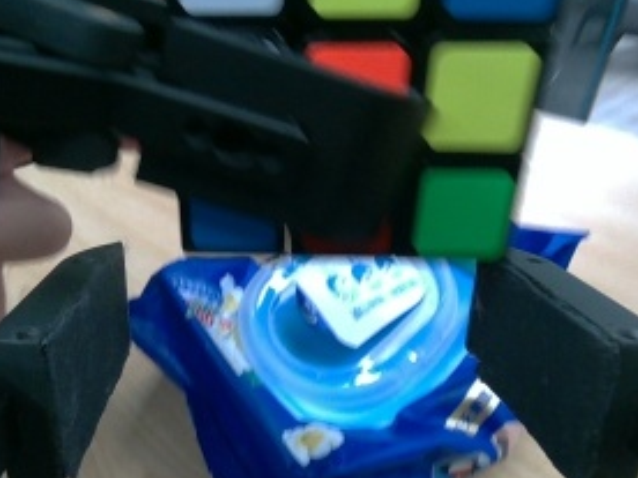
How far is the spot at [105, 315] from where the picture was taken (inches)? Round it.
4 inches
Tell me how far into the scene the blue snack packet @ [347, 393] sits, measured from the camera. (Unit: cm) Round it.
19 centimeters
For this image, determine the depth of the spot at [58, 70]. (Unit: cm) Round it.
5 centimeters
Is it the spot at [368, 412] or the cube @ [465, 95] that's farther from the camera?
The spot at [368, 412]
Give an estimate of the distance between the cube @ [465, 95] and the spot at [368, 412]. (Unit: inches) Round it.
6 inches
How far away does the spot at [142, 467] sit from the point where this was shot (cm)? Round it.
18 centimeters
